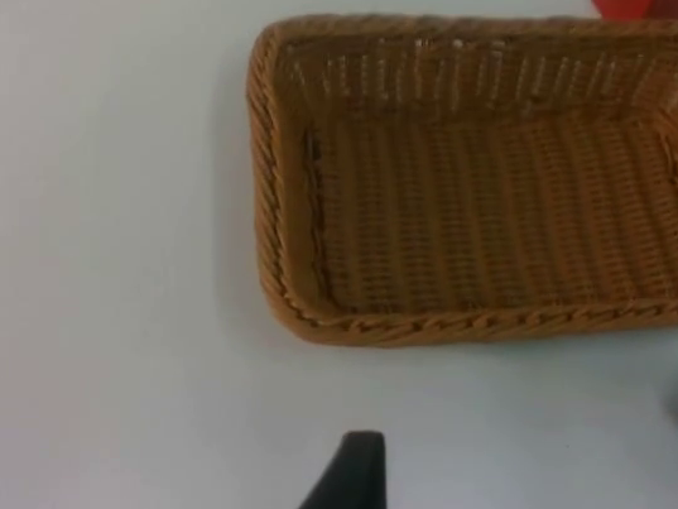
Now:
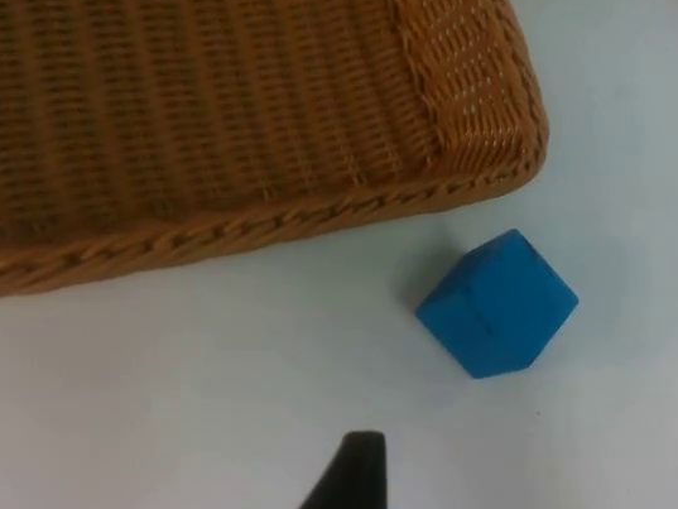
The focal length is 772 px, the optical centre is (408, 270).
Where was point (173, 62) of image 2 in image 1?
[489, 199]
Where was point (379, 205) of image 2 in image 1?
[657, 312]
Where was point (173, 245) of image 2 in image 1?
[487, 325]
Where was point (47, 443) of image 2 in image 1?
hidden
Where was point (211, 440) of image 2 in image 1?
[495, 504]
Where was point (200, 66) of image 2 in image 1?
[509, 203]
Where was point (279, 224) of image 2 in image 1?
[570, 318]
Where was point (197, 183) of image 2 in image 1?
[500, 291]
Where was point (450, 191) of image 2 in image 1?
out of view
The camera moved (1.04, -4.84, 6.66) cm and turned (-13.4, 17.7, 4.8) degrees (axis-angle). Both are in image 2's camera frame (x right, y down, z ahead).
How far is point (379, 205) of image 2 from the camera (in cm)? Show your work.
In image 1: (657, 312)
Lens distortion: small
Corrected for the turn = (657, 312) rotated by (13.4, -17.7, -4.8) degrees = (407, 120)
Disparity in y = 120 - 205 = -85 px
Pixels from centre = 120 - 270 = -150 px
Depth = (focal length · move down - pixels from centre · move ahead) / disparity = (772 · (-4.84) - (-150) · 6.66) / (-85) = (-3736.48 - (-999)) / (-85) = -2737.48 / (-85) = 32.2 cm
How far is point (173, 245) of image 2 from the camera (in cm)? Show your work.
In image 1: (487, 325)
Lens distortion: small
Corrected for the turn = (487, 325) rotated by (13.4, -17.7, -4.8) degrees = (241, 145)
Disparity in y = 145 - 245 = -100 px
Pixels from centre = 145 - 270 = -125 px
Depth = (focal length · move down - pixels from centre · move ahead) / disparity = (772 · (-4.84) - (-125) · 6.66) / (-100) = (-3736.48 - (-832.5)) / (-100) = -2903.98 / (-100) = 29.0 cm
